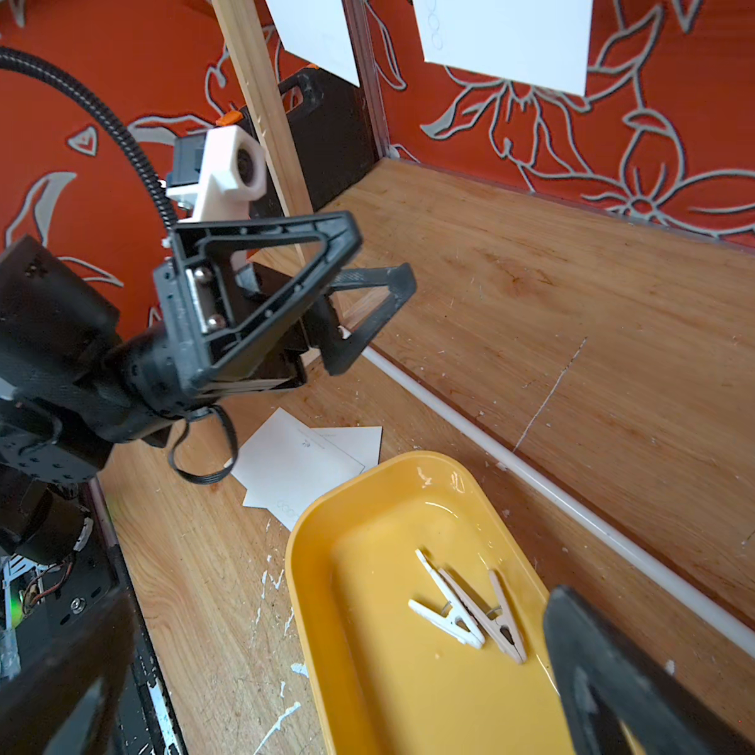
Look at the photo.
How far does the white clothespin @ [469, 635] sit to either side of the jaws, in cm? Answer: Right by 9.5 centimetres
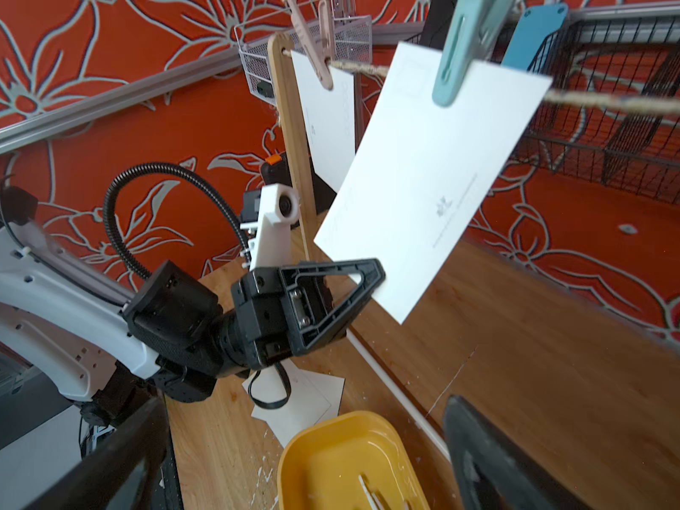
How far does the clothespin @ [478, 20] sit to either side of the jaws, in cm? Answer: Right by 7.8 centimetres
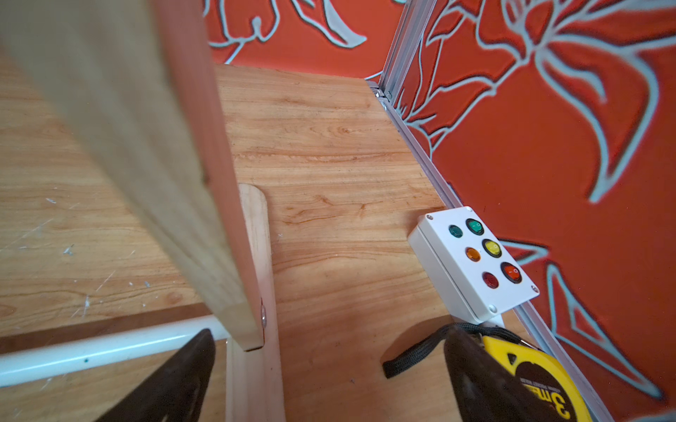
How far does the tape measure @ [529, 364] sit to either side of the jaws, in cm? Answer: Right by 12.8 centimetres
